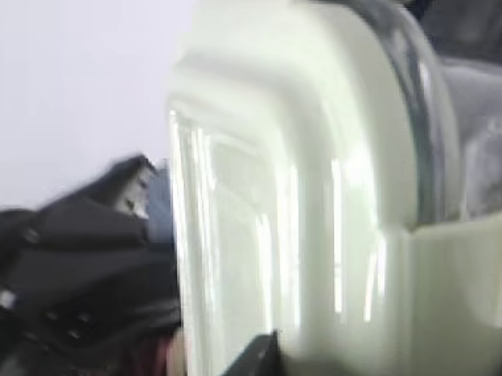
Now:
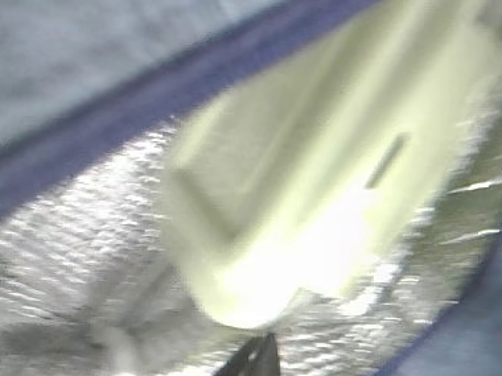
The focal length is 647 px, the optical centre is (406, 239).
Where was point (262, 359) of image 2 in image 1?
on the gripper
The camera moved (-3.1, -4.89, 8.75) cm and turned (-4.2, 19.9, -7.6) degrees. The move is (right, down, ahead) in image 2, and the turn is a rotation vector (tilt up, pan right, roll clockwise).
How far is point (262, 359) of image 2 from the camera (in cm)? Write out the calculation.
Same point in image 1: it moves with the camera, so can't triangulate
Depth by eye ≈ 10.4 cm
